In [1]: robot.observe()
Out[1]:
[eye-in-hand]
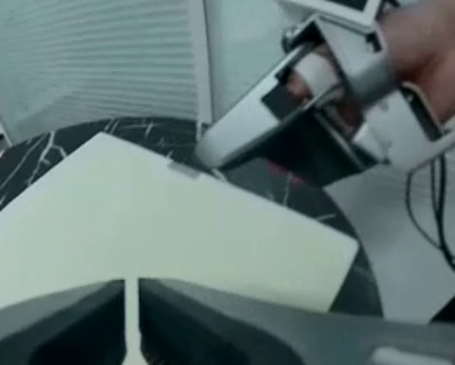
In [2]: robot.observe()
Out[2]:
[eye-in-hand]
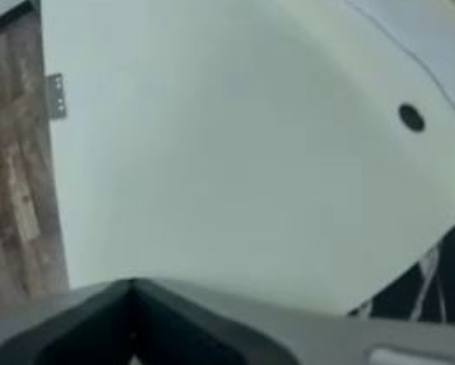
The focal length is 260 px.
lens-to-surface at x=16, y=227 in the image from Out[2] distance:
85 cm.
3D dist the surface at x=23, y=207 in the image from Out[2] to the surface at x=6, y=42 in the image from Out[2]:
134 cm.
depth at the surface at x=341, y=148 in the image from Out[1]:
20 cm.
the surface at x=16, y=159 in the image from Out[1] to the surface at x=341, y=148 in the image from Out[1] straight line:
61 cm.
